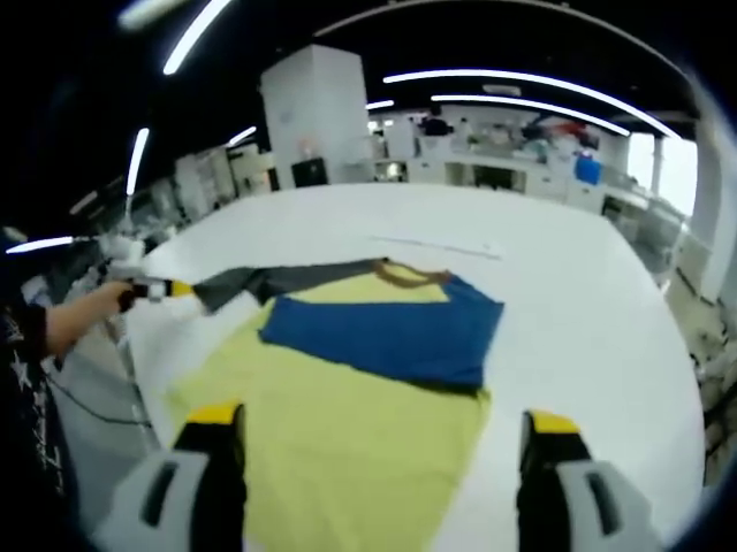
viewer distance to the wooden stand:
No wooden stand in view
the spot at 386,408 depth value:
218 millimetres
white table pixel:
576,299
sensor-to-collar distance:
400 millimetres
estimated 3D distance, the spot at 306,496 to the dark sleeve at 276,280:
380 millimetres
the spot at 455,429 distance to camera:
190 millimetres
